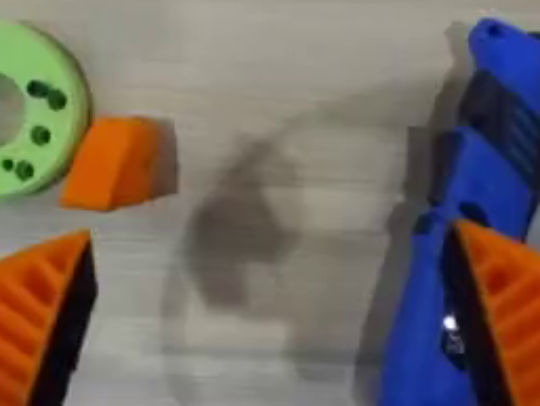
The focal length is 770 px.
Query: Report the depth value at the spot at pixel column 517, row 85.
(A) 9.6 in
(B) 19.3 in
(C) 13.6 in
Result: C
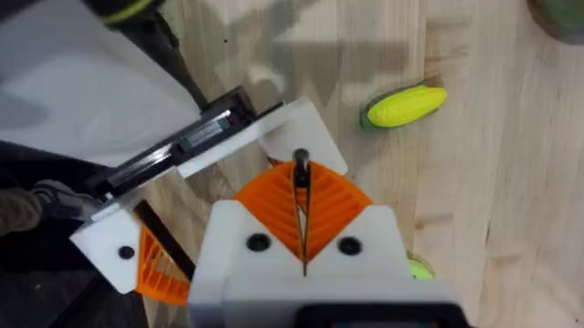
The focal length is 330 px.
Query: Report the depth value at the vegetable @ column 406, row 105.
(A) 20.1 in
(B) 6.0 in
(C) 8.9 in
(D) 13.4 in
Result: D
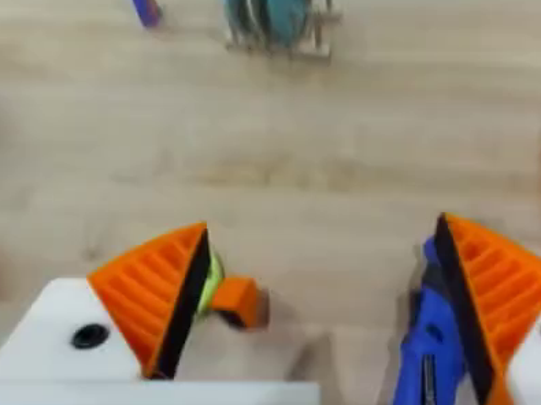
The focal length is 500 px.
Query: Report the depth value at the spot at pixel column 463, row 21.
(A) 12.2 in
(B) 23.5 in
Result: B
